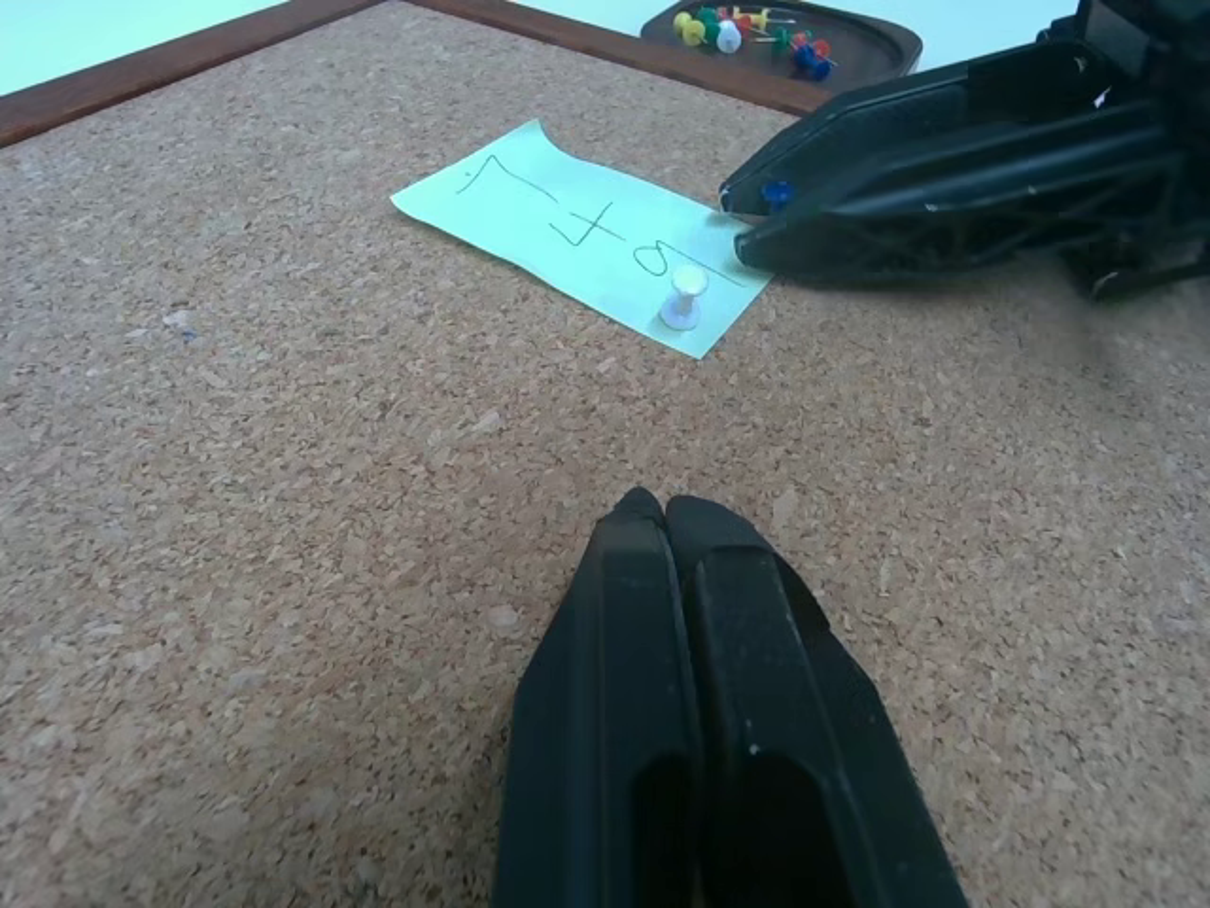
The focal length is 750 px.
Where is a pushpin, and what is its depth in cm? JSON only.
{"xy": [677, 313], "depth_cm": 14.2}
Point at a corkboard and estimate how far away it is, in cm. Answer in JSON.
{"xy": [299, 506], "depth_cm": 10.7}
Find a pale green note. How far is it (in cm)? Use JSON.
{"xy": [602, 235], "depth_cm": 16.2}
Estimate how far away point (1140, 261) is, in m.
0.148
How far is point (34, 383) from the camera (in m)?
0.118
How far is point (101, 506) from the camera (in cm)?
10.4
